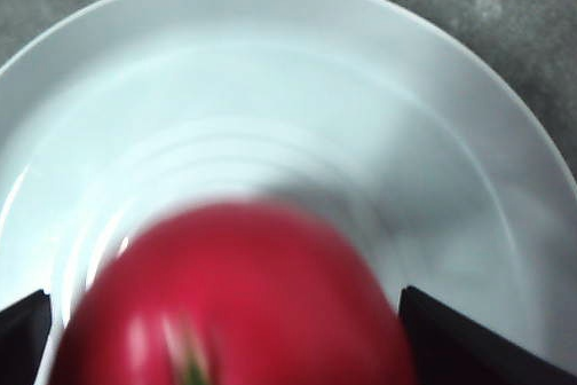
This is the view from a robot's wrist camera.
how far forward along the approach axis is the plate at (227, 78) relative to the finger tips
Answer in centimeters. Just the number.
4.9
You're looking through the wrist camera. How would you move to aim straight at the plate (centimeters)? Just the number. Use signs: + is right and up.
(+0.0, +4.5)
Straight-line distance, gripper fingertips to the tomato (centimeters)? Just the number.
3.9
